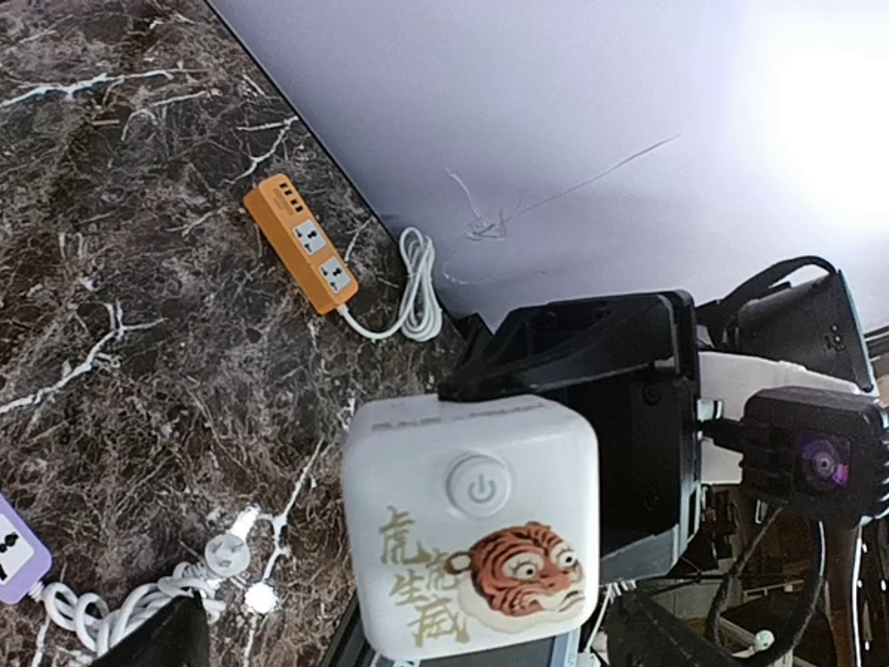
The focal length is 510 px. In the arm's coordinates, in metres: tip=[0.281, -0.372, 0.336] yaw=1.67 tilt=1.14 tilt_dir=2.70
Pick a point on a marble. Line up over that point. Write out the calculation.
Marble: at (149, 386)
Going straight down, the gripper lands at: (359, 626)
Error right in the image: about 0.040 m (measured in the arm's xy plane; from this camera angle, the point appears left of the landing spot)
Error up in the image: about 0.161 m
Image right, in the arm's axes = (cos(yaw), sin(yaw)) = (cos(1.67), sin(1.67)) = (-0.099, 0.995)
Image up, in the arm's axes = (-sin(yaw), cos(yaw)) = (-0.995, -0.099)
Move = error right * image right + error up * image up = 0.040 * (-0.099, 0.995) + 0.161 * (-0.995, -0.099) = (-0.164, 0.024) m
New position = tip + move = (0.281, -0.372) + (-0.164, 0.024) = (0.117, -0.348) m
Length of the move = sqrt((-0.164)^2 + 0.024^2) = 0.166 m
Already lined up (within 0.02 m)? 0.166 >= 0.02, so no
